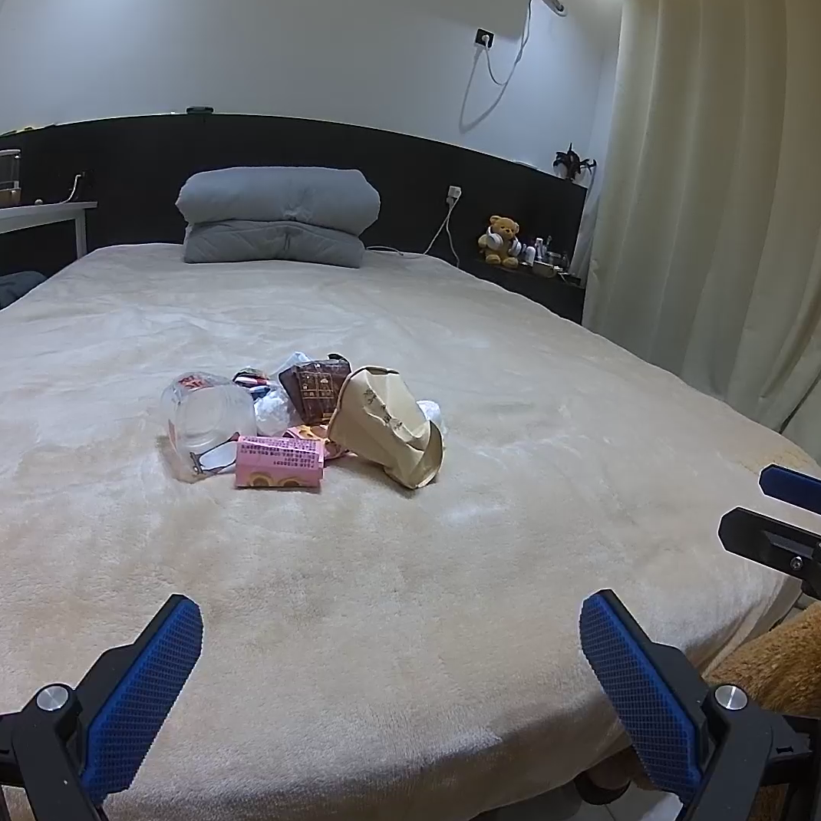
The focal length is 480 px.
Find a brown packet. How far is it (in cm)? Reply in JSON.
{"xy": [317, 387], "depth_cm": 38.9}
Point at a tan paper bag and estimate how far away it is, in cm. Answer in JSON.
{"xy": [390, 435], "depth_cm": 34.0}
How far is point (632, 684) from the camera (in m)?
0.081
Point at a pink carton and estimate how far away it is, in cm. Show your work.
Pixel: (281, 462)
Opposite edges: (236, 462), (324, 464)
Size in the image = √((324 - 236)² + (464 - 462)²) = 88 px
Actual size ≈ 6.3 cm
Distance = focal length · actual size / size in the image = 480 · 6.3 / 88 = 34.4 cm
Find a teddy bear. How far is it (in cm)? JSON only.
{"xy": [501, 239], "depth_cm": 201.1}
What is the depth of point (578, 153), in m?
2.023
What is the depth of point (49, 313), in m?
0.680
